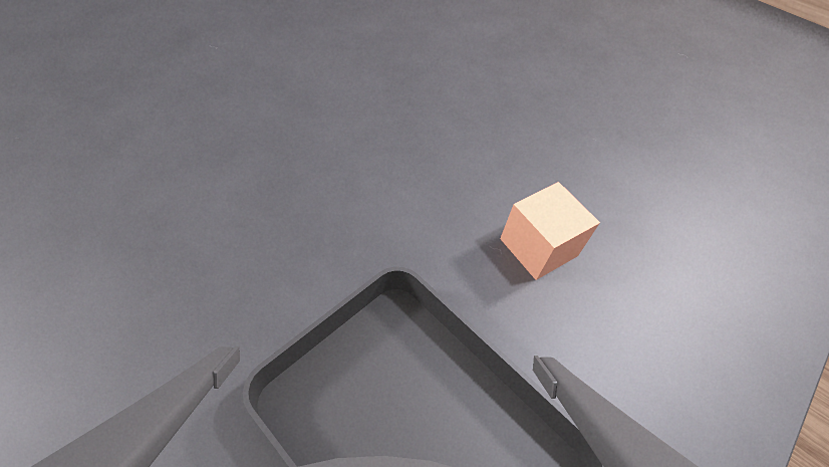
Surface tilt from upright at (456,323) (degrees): 1 degree
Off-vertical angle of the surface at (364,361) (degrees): 90 degrees
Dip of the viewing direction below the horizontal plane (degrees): 54 degrees
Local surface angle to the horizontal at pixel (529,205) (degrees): 0 degrees
